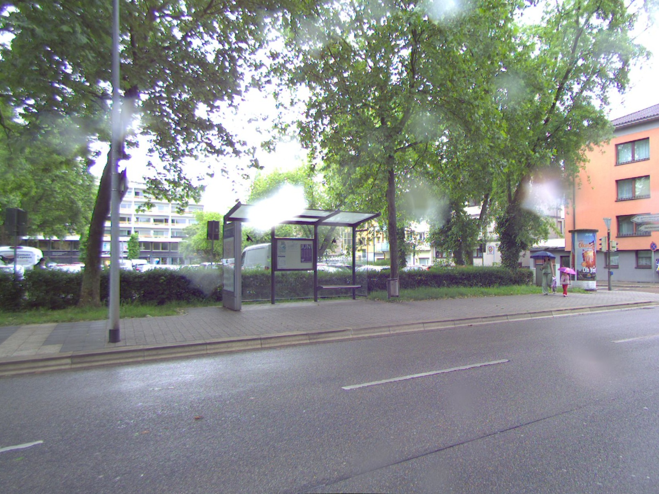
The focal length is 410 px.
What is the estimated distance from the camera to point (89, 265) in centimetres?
1119

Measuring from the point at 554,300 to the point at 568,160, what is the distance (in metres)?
7.55

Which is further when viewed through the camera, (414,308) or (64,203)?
(64,203)

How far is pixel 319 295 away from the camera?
14.5 m

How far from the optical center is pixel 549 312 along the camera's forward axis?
465 inches

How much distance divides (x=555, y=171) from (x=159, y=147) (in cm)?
1606

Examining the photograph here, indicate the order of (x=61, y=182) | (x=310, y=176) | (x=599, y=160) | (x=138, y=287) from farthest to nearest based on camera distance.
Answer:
(x=61, y=182) → (x=310, y=176) → (x=599, y=160) → (x=138, y=287)

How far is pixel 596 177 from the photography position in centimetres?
3257

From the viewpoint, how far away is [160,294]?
13.0 m

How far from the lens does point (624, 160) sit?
30.8 metres

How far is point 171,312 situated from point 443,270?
12599mm

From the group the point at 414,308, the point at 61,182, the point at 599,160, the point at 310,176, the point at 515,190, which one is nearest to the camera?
the point at 414,308

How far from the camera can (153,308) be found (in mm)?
10656

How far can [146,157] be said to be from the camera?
15637 mm

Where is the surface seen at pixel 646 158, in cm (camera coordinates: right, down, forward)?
(2397, -643, 2946)

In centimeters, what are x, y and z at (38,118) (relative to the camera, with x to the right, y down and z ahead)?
(-517, -220, 752)

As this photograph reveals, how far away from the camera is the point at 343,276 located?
1632 cm

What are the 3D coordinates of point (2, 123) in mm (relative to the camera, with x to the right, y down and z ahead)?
(-15636, -5699, 20327)

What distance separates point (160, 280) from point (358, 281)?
7.53m

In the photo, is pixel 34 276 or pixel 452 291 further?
pixel 452 291

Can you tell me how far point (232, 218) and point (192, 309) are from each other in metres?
3.01

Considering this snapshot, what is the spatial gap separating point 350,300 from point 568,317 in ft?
20.0

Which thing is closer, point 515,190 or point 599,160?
point 515,190
